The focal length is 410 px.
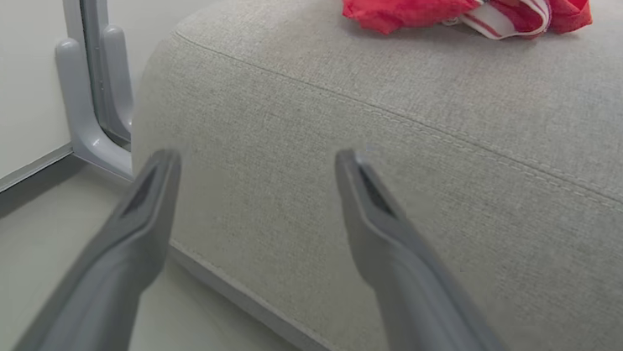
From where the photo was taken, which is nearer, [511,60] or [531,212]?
[531,212]

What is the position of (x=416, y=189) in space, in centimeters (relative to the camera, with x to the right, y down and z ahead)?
(6.7, 0.8, 27.1)

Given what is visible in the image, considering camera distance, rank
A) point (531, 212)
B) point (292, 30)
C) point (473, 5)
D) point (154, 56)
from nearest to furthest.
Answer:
point (531, 212) → point (473, 5) → point (292, 30) → point (154, 56)

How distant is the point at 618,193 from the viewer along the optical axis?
9.43 inches

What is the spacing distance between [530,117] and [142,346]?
0.450 m

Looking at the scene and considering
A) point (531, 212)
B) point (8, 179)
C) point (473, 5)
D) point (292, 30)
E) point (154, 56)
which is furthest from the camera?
point (8, 179)

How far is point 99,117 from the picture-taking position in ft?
2.107

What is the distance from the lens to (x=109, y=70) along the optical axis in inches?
23.71

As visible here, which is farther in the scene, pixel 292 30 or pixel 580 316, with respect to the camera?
pixel 292 30

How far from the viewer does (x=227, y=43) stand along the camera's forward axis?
0.333m

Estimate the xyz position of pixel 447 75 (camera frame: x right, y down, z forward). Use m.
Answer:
(0.096, -0.071, 0.292)

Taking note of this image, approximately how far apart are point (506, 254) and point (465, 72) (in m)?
0.125

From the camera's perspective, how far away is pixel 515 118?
0.875ft

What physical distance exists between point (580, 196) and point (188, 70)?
0.957ft

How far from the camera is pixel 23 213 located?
575 mm

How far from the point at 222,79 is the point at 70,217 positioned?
1.354 feet

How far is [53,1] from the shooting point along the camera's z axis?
47.5 cm

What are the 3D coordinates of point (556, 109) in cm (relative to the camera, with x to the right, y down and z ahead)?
(15.6, -4.3, 27.1)

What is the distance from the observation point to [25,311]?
0.466 m

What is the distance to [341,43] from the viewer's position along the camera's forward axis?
0.318m

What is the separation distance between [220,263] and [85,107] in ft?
1.221

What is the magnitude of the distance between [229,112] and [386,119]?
12.3 centimetres

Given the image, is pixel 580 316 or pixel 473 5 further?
pixel 473 5
